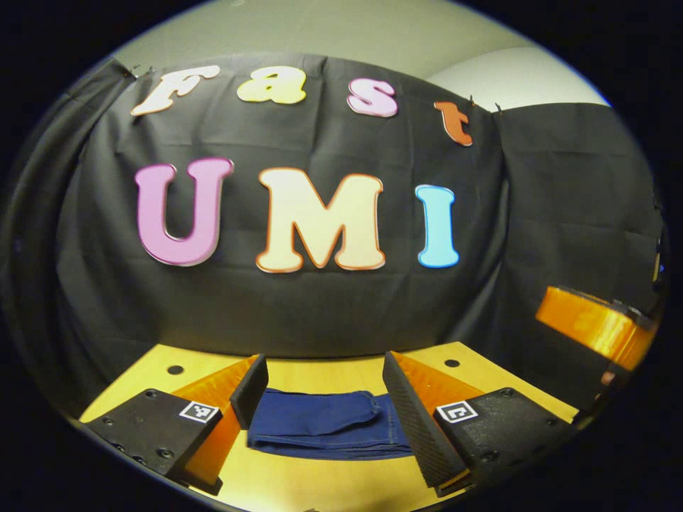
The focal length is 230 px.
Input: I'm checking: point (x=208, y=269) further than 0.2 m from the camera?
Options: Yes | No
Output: Yes
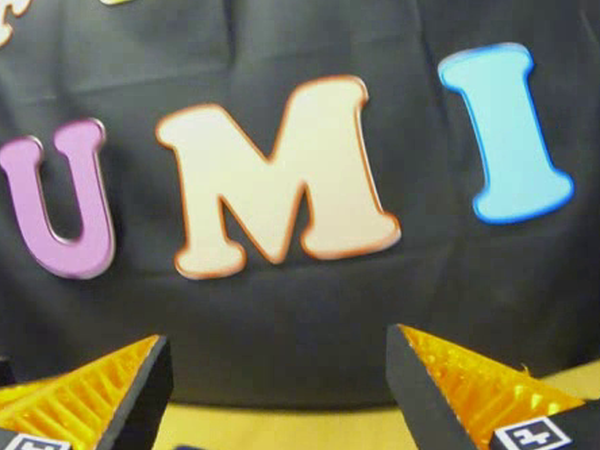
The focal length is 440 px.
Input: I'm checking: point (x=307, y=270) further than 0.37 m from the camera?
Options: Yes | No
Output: Yes
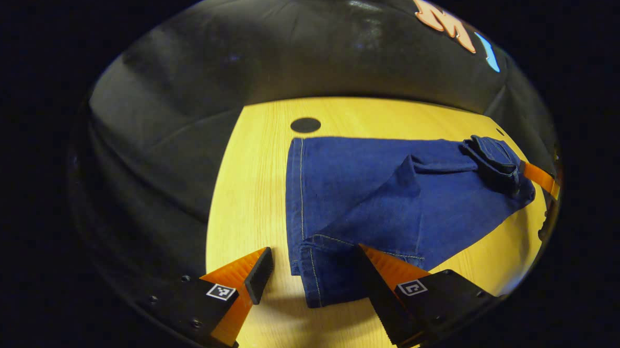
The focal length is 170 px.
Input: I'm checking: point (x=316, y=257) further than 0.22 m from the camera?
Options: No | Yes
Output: No
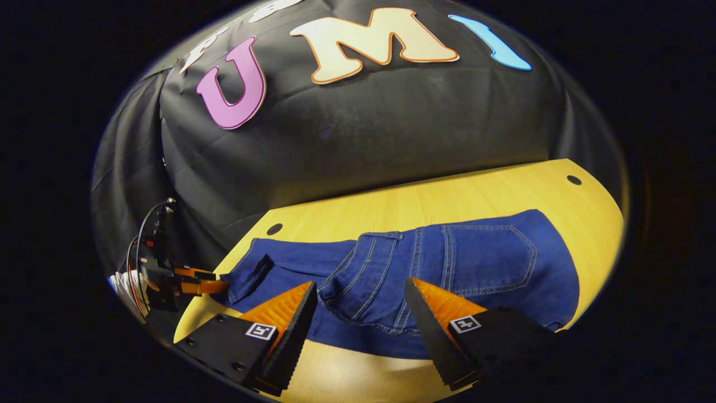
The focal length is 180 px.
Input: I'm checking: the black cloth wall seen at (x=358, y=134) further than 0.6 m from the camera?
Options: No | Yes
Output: No
